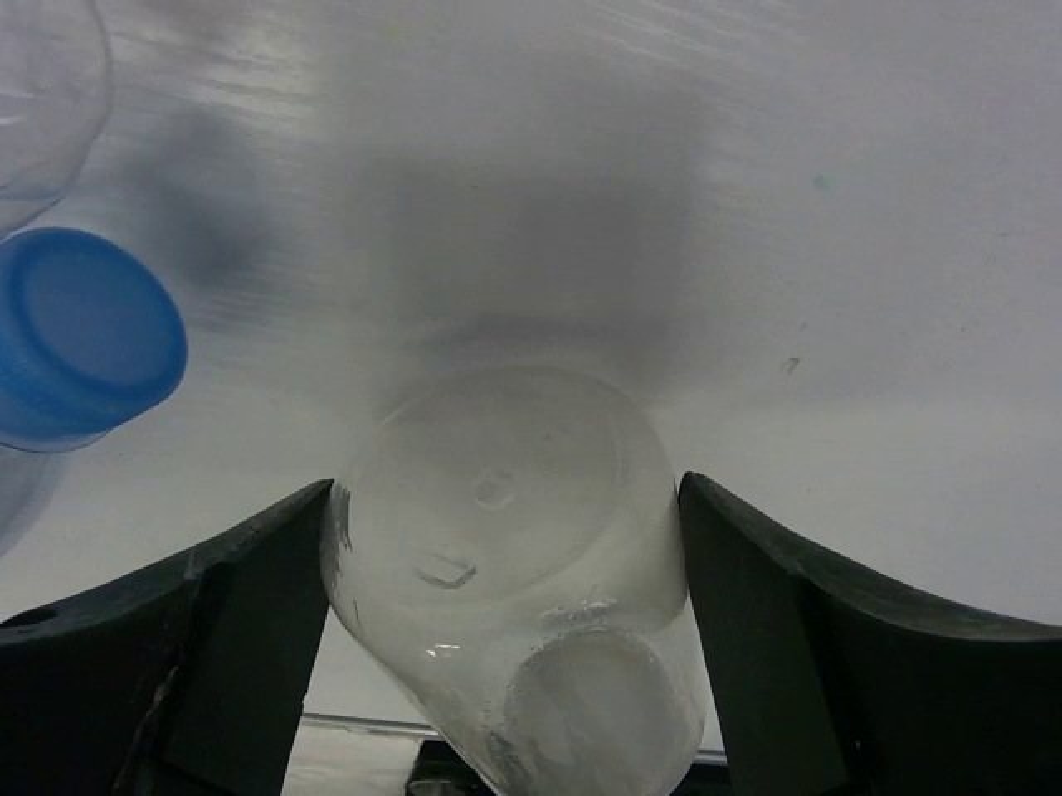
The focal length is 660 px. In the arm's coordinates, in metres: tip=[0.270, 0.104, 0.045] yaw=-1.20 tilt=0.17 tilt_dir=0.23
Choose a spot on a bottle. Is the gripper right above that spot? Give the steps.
Bottle: pixel (503, 546)
Where the gripper would land: (511, 487)
Offset right in the picture ≈ -0.002 m
Offset up in the picture ≈ -0.011 m
Picture right, in the arm's axes = (cos(yaw), sin(yaw)) = (cos(-1.20), sin(-1.20)) = (0.362, -0.932)
Picture up, in the arm's axes = (-sin(yaw), cos(yaw)) = (0.932, 0.362)
Move = offset right * picture right + offset up * picture up = -0.002 * (0.362, -0.932) + (-0.011) * (0.932, 0.362) = (-0.011, -0.002) m
Target = tip + move = (0.270, 0.104) + (-0.011, -0.002) = (0.259, 0.102) m
Distance to move = sqrt((-0.011)^2 + (-0.002)^2) = 0.011 m
Lined up (within 0.02 m)? 0.011 < 0.02, so yes
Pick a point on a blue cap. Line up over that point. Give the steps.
Blue cap: pixel (93, 344)
Where the gripper would land: (511, 487)
Offset right in the picture ≈ -0.065 m
Offset up in the picture ≈ 0.052 m
Picture right, in the arm's axes = (cos(yaw), sin(yaw)) = (cos(-1.20), sin(-1.20)) = (0.362, -0.932)
Picture up, in the arm's axes = (-sin(yaw), cos(yaw)) = (0.932, 0.362)
Move = offset right * picture right + offset up * picture up = -0.065 * (0.362, -0.932) + 0.052 * (0.932, 0.362) = (0.025, 0.079) m
Target = tip + move = (0.270, 0.104) + (0.025, 0.079) = (0.295, 0.183) m
Distance to move = sqrt(0.025^2 + 0.079^2) = 0.083 m
Already lined up (within 0.02 m)? 0.083 >= 0.02, so no
